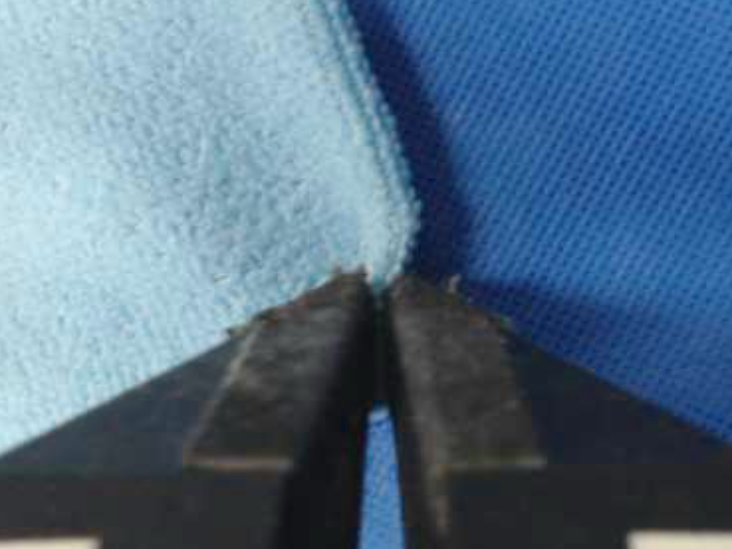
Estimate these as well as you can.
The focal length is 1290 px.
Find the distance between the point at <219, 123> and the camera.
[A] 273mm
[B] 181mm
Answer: B
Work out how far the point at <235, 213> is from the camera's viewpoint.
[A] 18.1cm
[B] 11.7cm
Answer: A
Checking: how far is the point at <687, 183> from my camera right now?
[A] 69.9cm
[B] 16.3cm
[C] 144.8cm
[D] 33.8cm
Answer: B
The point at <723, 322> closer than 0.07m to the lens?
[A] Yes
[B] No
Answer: B
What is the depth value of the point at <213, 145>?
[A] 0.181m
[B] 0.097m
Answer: A
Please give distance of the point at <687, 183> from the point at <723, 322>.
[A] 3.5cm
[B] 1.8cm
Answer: B
